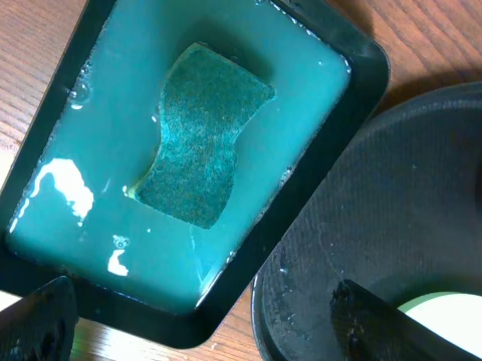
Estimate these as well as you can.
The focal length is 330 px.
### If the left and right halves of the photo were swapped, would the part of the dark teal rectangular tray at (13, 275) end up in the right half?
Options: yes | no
yes

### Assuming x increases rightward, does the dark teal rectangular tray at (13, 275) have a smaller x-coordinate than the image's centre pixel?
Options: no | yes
yes

